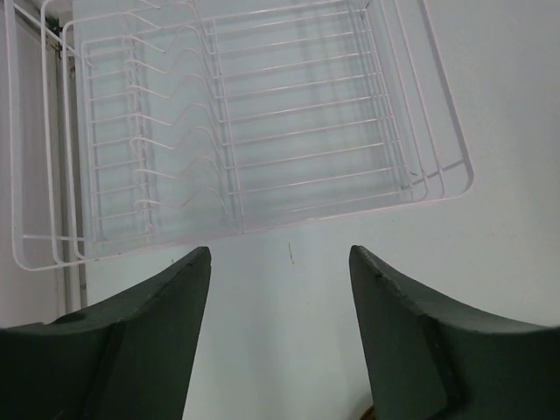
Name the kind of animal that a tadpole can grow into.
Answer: A frog or toad
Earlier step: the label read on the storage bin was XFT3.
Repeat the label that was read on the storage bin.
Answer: The label read on the storage bin was XFT3.
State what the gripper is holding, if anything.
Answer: The gripper isn't holding anything; its fingers are apart with nothing between them.
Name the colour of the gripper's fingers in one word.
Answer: Black
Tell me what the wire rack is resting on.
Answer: The wire rack is resting on a pale, flat surface.
Robot, how far are your fingertips from the rack at 263,131?
Answer: 28.1 centimetres.
